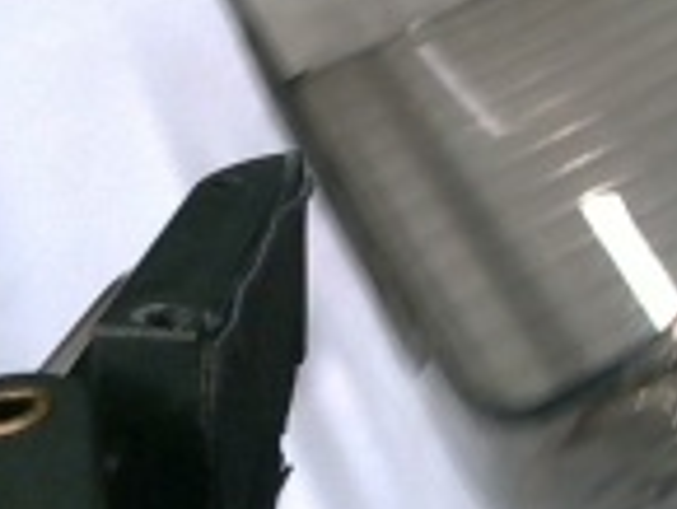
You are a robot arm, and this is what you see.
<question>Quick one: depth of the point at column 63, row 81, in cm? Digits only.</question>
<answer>30.9</answer>
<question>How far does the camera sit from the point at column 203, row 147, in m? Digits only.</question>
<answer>0.283</answer>
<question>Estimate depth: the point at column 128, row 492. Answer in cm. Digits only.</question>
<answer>7.6</answer>
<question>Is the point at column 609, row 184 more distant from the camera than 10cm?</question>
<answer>yes</answer>
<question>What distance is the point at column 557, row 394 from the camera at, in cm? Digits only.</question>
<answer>14.2</answer>
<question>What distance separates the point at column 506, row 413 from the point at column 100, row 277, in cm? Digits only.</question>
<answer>15.1</answer>
